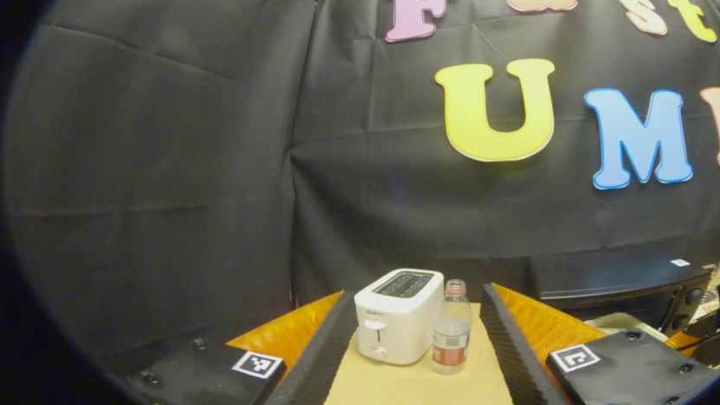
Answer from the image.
From the lens, the surface at (617,67) is about 464 mm away.
The surface at (591,23) appears at a camera distance of 478 mm.
From the lens, the surface at (492,221) is about 691 mm away.
Of the surface at (357,81) and the surface at (202,231), the one nearer the lens is the surface at (202,231).
The picture puts the surface at (553,81) at a depth of 580 mm.
